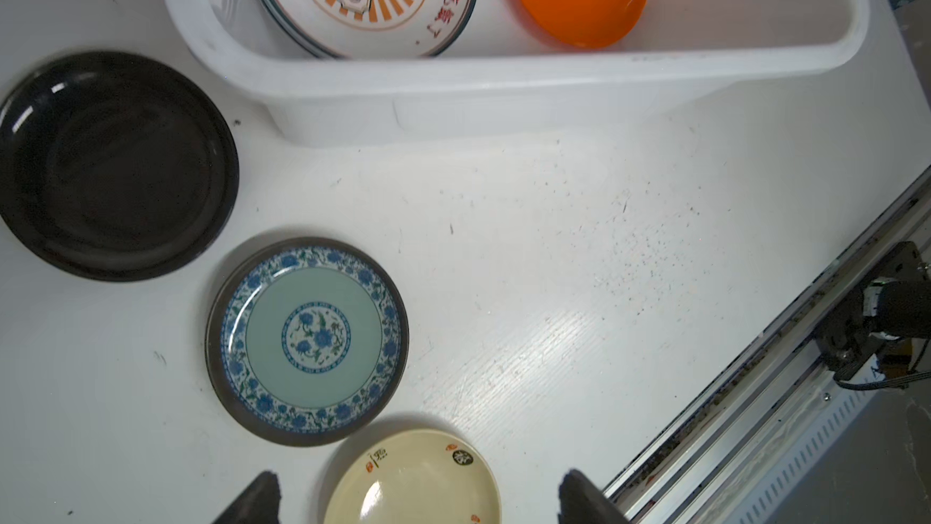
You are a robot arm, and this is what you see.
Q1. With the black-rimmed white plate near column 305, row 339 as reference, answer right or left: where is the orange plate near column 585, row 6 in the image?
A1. right

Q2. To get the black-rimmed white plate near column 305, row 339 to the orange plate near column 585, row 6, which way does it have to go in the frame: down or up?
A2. up

